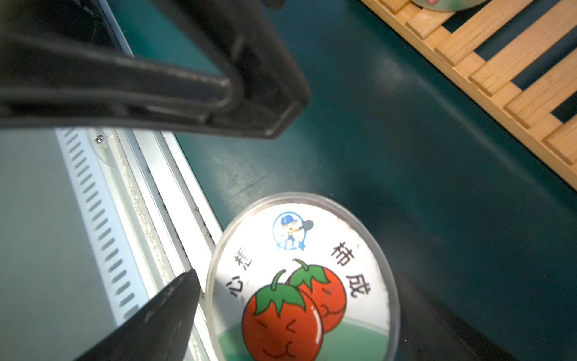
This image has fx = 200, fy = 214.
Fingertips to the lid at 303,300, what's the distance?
1.3 centimetres
